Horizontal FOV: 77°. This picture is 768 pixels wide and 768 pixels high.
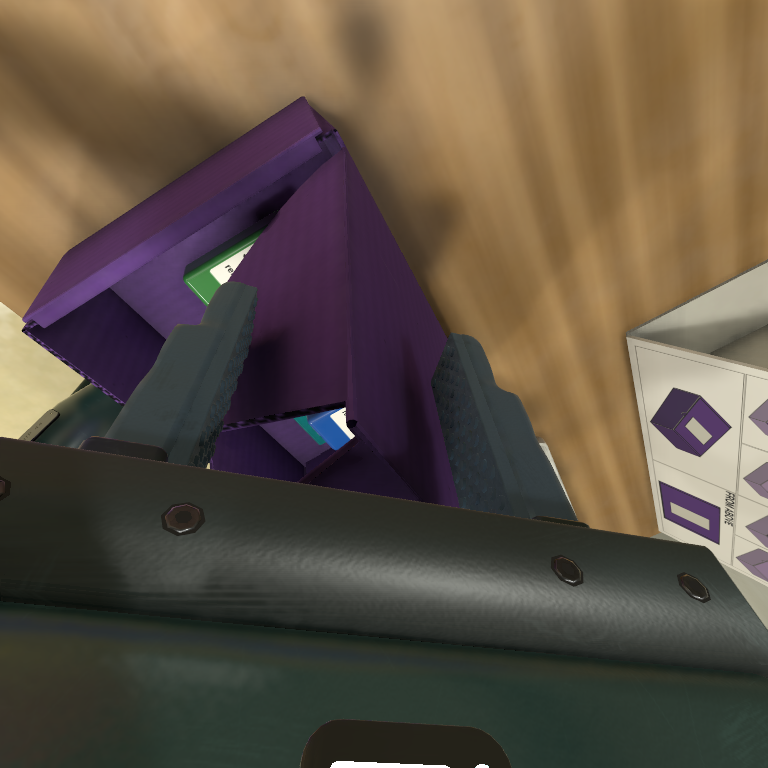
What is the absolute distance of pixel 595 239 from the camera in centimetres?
37.6

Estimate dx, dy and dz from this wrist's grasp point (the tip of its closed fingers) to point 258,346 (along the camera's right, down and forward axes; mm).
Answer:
(-28, 3, -3)

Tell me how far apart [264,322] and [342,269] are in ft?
0.102

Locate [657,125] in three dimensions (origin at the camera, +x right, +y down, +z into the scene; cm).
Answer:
(18.5, -17.5, 32.9)

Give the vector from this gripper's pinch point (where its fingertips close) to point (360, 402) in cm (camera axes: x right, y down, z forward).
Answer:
(0.5, 1.9, -4.2)

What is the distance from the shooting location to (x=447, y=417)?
138 millimetres

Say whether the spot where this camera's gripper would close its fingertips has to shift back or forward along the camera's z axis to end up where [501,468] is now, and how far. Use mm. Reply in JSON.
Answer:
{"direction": "back", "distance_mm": 49}

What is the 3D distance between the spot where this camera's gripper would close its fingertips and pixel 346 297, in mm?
19

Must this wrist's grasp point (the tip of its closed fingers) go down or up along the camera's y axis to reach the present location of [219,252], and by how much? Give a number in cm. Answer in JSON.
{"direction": "up", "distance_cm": 6.7}

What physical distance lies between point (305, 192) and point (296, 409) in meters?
0.130

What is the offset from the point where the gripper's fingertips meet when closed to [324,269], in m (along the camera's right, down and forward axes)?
(-0.008, -0.022, 0.002)

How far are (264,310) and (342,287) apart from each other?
1.39 inches

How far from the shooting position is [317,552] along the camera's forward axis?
0.190 feet

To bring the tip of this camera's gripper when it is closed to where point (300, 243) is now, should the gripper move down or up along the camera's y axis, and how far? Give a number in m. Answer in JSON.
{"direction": "up", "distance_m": 0.037}

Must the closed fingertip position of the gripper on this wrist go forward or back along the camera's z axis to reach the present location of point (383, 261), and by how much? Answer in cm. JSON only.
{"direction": "forward", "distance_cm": 4.7}

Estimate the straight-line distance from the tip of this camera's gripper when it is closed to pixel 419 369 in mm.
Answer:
41

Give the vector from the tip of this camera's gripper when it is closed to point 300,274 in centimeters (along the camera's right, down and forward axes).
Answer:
(-1.7, -2.2, 1.0)

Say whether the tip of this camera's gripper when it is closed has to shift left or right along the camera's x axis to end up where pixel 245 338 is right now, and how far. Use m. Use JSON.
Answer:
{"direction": "left", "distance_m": 0.027}

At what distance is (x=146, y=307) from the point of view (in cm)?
32.8

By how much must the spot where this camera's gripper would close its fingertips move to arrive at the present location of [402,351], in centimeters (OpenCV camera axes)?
(1.7, 0.3, 1.7)
